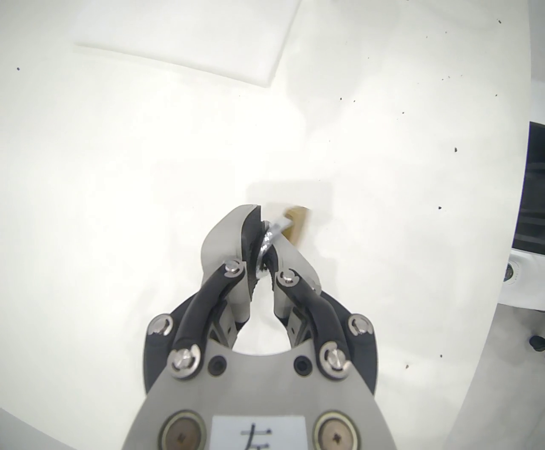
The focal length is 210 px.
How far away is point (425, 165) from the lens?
161mm

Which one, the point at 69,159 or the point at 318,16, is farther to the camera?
the point at 69,159

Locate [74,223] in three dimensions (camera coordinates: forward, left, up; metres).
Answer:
(0.181, 0.178, 0.003)

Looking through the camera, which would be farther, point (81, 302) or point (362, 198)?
point (81, 302)

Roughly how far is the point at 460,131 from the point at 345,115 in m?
0.10

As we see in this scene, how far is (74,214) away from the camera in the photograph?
180 mm

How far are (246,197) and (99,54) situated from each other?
0.619ft

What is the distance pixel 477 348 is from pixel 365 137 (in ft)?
0.71

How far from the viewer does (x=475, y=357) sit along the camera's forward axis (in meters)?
0.17

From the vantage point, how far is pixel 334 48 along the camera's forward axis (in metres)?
0.16

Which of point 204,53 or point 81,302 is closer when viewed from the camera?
point 204,53

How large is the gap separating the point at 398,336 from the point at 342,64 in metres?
0.23

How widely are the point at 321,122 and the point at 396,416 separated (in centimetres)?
27.5

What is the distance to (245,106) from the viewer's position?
16.5 centimetres

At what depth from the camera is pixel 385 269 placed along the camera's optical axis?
16.8 cm

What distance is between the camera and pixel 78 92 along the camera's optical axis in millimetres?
173

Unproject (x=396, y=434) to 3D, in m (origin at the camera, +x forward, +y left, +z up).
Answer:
(0.178, -0.127, -0.202)

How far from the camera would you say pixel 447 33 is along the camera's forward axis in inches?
5.99

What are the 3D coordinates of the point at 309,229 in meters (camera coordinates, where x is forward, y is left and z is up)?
(0.169, -0.037, -0.003)

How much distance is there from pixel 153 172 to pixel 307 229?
0.460ft

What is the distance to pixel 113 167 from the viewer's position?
17.5cm
